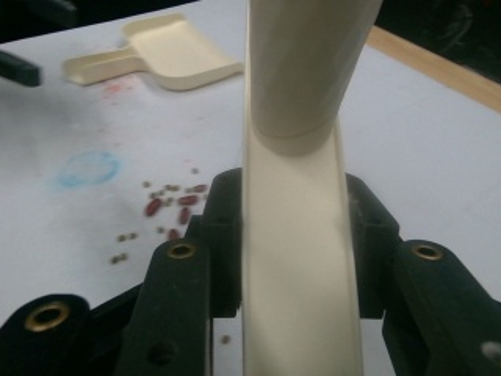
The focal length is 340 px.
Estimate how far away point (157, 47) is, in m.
0.448
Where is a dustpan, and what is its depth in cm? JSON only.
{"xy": [169, 50], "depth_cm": 44.5}
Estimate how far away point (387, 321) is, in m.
0.075
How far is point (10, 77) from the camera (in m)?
0.264
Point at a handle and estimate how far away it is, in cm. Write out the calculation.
Location: (88, 69)
Edge pixels: (66, 74), (139, 59)
Apparent size = √((139 - 66)² + (74 - 59)²) = 75 px
True size ≈ 8.4 cm
Depth = focal length × true size / apparent size = 340 × 8.4 / 75 = 38.1 cm
